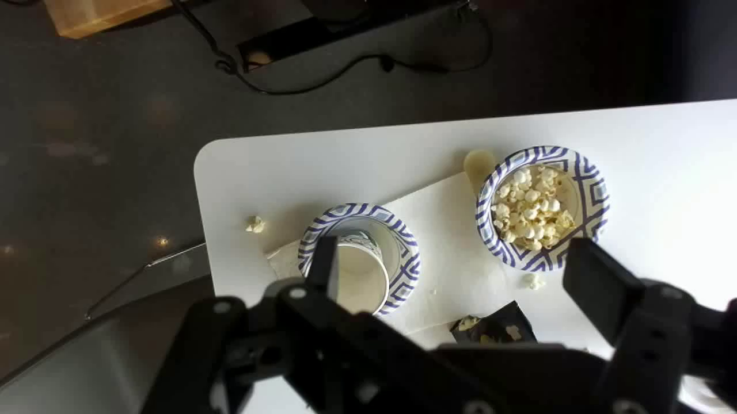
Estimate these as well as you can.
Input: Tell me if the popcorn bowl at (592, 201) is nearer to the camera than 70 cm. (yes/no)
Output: Yes
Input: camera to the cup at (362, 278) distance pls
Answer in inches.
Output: Around 21.1 in
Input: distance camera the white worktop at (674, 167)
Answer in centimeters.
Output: Around 49.3 cm
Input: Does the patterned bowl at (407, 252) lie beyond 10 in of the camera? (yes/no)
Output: Yes
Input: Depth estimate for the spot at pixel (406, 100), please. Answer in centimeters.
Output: Around 128.0 cm
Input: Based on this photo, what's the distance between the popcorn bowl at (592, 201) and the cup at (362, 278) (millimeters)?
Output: Around 289 mm
